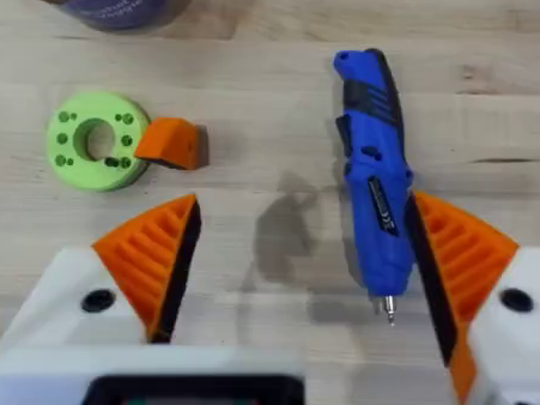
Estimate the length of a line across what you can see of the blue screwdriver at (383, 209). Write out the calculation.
Real size ≈ 19.9 cm
Endpoints: (359, 52), (397, 296)
Size in the image = sqrt((397 - 359)^2 + (296 - 52)^2) = 247 px
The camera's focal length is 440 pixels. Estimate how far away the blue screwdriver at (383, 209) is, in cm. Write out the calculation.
Depth = focal length * real size / size in the image = 440 * 19.9 / 247 = 35.4 cm
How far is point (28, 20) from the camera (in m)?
0.412
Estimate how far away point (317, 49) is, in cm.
39.8
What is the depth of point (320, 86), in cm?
39.5
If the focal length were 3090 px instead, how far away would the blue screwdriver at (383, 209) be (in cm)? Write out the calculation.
Depth = focal length * real size / size in the image = 3090 * 19.9 / 247 = 249.0 cm
